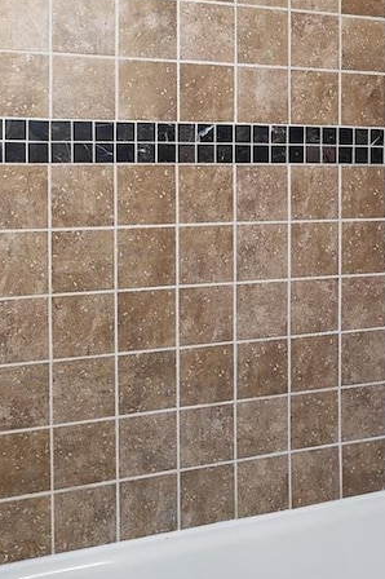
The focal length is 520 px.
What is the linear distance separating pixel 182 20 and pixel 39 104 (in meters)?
0.42

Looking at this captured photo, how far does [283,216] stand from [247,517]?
2.64 ft

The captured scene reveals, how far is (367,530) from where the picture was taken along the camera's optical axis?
164 cm

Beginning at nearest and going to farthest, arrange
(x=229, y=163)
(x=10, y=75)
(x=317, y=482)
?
(x=10, y=75) < (x=229, y=163) < (x=317, y=482)

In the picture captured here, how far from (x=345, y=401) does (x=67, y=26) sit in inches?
49.5

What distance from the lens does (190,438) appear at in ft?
4.78

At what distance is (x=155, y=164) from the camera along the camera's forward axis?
4.11 feet

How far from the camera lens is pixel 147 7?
3.78 ft

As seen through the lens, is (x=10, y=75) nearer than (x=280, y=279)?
Yes

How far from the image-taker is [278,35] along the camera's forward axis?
4.20 feet

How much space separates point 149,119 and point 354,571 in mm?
1333

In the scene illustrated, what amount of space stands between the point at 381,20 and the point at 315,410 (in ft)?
3.64

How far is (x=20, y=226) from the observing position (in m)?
1.18

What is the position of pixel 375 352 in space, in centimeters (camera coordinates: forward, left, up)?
(159, -51, -15)

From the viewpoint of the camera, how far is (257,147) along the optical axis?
4.38 ft

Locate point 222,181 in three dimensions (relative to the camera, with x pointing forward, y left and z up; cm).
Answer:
(132, -8, 29)

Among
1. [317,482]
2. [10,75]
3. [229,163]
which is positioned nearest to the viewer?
[10,75]

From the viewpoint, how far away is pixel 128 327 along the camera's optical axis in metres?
1.33

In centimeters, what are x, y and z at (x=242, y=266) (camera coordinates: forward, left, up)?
(139, -13, 7)

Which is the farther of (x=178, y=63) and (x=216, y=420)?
(x=216, y=420)

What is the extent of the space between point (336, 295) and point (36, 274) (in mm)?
816

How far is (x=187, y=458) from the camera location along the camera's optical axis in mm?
1465
